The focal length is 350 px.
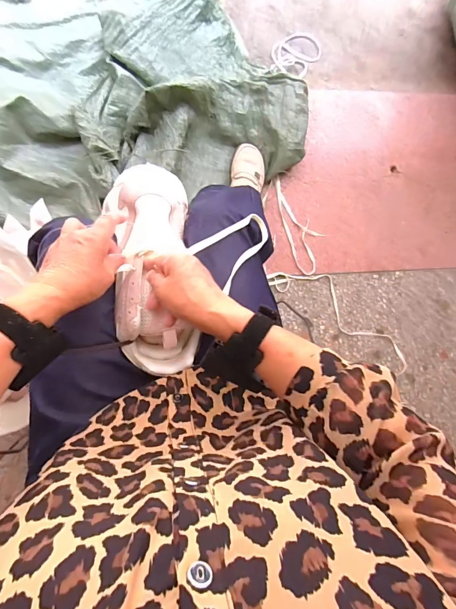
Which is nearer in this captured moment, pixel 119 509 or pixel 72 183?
pixel 119 509

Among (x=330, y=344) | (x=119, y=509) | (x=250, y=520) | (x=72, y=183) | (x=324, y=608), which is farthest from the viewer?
(x=330, y=344)

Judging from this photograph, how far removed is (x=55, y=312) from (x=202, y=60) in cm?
84.6

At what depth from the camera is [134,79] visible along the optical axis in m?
0.819

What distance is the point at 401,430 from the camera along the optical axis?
0.263 m

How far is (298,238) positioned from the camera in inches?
36.87

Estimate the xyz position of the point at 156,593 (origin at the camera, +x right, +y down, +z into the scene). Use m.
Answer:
(-0.033, 0.135, 0.163)

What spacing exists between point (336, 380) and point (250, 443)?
0.094m

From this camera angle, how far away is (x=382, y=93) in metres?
0.977

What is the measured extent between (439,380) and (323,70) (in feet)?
3.116

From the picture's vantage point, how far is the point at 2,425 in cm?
62.3

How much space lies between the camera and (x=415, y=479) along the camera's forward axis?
0.785 feet

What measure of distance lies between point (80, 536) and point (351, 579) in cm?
14.3

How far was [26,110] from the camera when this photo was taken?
78.4 cm

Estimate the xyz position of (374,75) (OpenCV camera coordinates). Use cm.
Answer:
(43.0, -67.2, 102.6)

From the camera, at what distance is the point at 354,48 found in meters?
1.025

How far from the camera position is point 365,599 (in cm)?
16.0

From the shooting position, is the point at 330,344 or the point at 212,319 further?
the point at 330,344

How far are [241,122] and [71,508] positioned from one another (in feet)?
2.942

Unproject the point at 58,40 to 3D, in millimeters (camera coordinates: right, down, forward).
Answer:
(-408, -634, 837)

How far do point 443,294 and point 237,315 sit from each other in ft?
3.035

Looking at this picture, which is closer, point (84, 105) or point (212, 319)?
point (212, 319)

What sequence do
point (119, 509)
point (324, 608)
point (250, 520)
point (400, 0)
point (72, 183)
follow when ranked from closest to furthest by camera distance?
point (324, 608) → point (250, 520) → point (119, 509) → point (72, 183) → point (400, 0)
